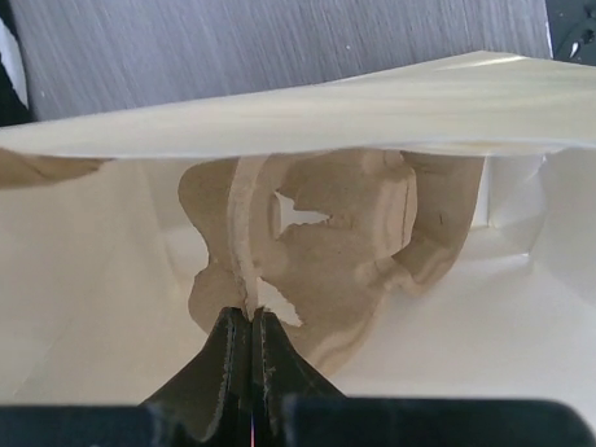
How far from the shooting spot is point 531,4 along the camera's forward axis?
0.287m

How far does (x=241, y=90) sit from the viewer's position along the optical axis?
14.28 inches

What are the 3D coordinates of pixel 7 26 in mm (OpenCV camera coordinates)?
(-231, -157, 396)

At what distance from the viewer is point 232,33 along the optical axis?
349mm

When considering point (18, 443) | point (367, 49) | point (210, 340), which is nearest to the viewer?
point (18, 443)

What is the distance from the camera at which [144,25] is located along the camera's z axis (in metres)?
0.369

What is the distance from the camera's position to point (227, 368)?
0.308 feet

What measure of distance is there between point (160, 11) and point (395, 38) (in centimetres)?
16.7

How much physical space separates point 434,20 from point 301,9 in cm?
8.2

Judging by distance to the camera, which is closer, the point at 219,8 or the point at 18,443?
the point at 18,443

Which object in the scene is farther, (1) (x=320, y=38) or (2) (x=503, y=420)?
(1) (x=320, y=38)

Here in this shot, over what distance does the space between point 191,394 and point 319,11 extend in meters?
0.293

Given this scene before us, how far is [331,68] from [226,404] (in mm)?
291

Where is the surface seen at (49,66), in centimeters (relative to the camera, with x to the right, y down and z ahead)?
(-20.5, -13.0, 41.3)

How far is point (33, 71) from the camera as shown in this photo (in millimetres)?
421

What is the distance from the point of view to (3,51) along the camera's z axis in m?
0.393

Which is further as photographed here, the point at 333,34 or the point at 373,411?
the point at 333,34

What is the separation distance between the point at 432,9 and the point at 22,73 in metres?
0.327

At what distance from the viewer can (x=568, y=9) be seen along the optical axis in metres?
0.292

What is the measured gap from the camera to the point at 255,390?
0.285 ft

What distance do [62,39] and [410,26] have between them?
10.56 inches

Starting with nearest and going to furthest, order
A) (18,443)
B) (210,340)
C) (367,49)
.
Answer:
1. (18,443)
2. (210,340)
3. (367,49)

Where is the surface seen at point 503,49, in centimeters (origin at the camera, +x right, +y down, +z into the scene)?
(11.5, -9.7, 30.0)
